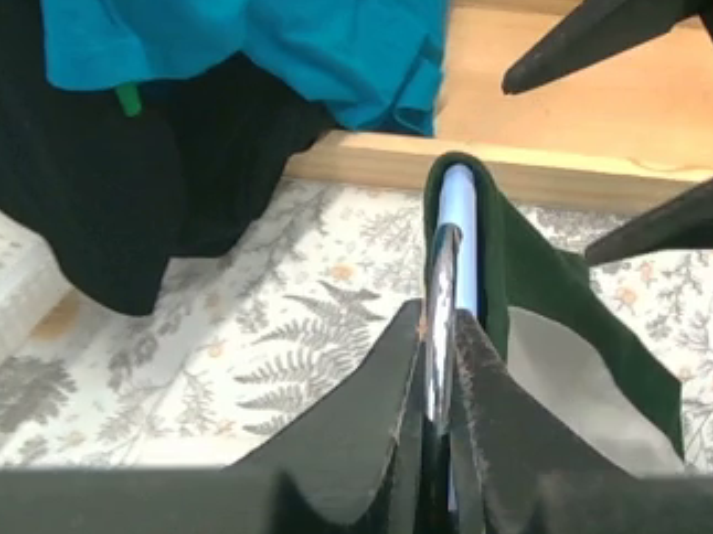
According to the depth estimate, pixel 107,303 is 0.546 metres from the camera.
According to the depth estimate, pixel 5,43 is 0.412 metres from the camera.
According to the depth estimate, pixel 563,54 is 0.273 metres from the camera.
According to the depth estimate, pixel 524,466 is 0.079 metres from the camera.
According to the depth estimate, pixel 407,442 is 0.097 metres from the camera.
